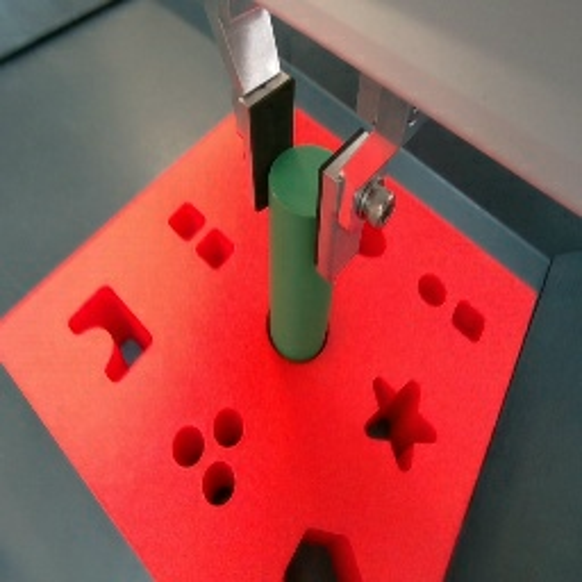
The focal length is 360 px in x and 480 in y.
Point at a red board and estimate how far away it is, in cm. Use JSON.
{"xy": [212, 453], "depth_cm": 16.9}
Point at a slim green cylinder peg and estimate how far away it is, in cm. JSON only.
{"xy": [301, 298], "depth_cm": 16.3}
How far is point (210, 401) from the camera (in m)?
0.180
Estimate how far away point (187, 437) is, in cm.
17.9
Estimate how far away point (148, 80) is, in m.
0.353
